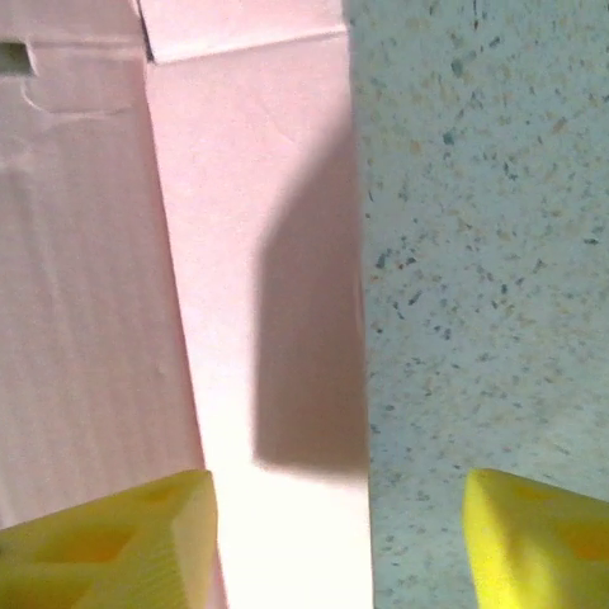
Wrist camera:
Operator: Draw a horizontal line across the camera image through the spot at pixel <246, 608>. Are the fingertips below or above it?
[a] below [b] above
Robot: b
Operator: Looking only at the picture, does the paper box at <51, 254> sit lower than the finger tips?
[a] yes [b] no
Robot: b
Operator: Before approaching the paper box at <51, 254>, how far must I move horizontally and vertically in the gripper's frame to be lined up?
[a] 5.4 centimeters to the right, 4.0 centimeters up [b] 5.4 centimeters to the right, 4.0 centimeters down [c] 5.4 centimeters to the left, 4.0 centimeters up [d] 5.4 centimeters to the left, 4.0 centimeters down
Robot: c
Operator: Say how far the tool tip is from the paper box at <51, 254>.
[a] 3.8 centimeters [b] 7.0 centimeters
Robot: b
